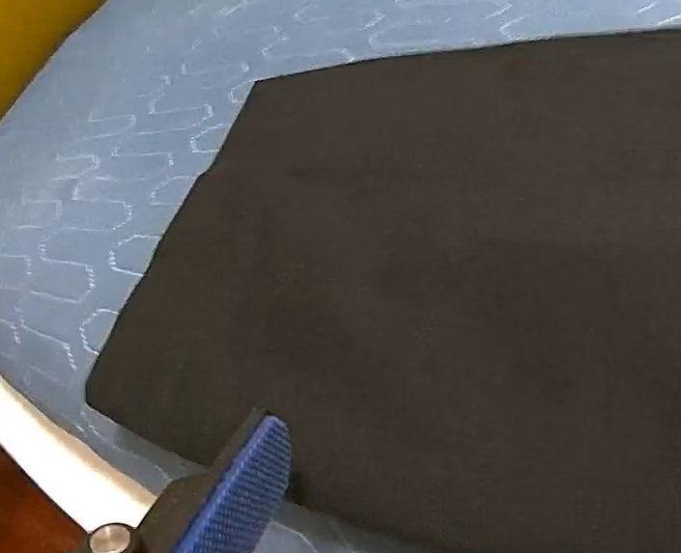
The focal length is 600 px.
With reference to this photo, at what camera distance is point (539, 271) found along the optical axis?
144mm

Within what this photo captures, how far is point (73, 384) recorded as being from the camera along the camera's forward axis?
0.221 m

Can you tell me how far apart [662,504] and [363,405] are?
0.074 m

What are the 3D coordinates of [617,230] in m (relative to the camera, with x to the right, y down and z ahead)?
(0.070, -0.012, 0.141)

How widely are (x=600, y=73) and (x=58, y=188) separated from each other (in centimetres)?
28.1

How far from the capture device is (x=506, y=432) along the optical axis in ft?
0.409

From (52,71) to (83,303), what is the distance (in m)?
0.334

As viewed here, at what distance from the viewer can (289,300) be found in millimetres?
177

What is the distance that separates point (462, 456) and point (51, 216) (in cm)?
26.1

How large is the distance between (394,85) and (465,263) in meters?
0.097

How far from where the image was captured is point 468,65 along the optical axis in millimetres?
211

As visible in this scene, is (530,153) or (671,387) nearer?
(671,387)

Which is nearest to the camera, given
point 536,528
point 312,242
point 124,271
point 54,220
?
point 536,528

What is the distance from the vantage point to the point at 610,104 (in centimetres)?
16.9

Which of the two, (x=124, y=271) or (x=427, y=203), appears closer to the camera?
(x=427, y=203)

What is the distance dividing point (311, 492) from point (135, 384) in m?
0.082

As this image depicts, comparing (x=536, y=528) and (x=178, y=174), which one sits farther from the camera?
(x=178, y=174)

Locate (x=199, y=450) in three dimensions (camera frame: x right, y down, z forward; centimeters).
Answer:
(-4.2, 4.8, 16.3)

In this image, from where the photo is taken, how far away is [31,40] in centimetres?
50.0

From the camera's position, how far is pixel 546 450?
118 mm

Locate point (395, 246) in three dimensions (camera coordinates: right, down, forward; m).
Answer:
(0.016, -0.009, 0.171)

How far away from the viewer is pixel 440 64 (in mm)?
218

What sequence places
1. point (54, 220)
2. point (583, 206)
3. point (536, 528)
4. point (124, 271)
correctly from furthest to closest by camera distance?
1. point (54, 220)
2. point (124, 271)
3. point (583, 206)
4. point (536, 528)
